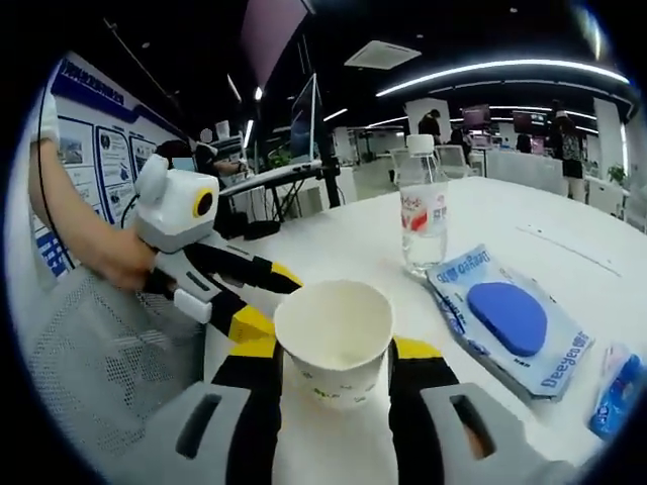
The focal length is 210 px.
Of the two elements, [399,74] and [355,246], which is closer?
[355,246]

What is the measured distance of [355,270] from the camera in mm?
309

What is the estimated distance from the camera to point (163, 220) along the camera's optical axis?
0.418ft

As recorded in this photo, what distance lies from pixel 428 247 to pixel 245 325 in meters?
0.213

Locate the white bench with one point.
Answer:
(526, 228)

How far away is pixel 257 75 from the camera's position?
63.6cm

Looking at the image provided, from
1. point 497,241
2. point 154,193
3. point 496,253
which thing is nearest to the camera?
point 154,193

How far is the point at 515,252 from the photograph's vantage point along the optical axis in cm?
25.8

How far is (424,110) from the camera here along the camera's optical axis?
4221 mm

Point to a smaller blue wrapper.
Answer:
(618, 394)

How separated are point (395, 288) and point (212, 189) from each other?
0.755 feet

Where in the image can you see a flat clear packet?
(511, 321)

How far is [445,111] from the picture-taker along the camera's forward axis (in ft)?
13.213

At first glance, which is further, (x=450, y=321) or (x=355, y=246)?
(x=355, y=246)

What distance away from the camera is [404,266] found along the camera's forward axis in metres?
0.294

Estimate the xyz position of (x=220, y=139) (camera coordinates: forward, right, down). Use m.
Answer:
(3.576, -2.325, -2.205)

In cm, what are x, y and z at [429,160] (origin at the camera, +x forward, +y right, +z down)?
(21.1, 10.9, -9.8)

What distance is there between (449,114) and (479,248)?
5.703 metres

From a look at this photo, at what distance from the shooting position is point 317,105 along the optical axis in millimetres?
454

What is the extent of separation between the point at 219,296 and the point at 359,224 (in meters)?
0.377
